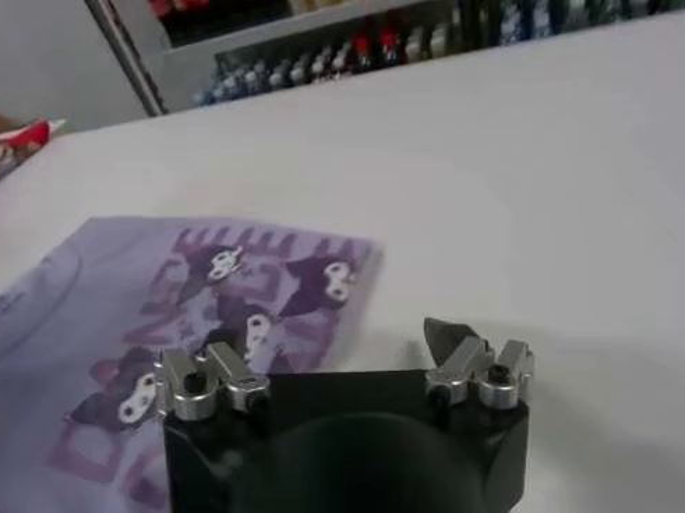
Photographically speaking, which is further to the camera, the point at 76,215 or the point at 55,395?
the point at 76,215

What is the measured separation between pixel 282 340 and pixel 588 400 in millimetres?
170

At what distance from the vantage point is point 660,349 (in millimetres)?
224

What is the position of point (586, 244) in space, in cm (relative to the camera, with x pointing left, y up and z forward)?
(-15.8, 0.8, 29.5)

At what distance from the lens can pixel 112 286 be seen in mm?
384

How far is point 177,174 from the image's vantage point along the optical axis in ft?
1.812

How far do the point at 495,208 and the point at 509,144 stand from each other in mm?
101

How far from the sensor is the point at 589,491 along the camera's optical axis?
18.1 centimetres

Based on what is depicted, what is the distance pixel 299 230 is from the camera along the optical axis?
384mm

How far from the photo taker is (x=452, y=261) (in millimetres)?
313

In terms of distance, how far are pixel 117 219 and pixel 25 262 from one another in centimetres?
9.9

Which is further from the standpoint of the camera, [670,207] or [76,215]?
[76,215]

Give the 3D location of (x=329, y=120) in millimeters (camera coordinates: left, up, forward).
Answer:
(15, 165, 562)

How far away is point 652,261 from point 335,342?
19.5 centimetres

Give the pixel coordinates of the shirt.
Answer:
(159, 343)

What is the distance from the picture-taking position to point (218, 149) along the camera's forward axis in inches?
22.86

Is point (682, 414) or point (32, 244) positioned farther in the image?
point (32, 244)

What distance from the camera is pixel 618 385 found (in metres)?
0.214
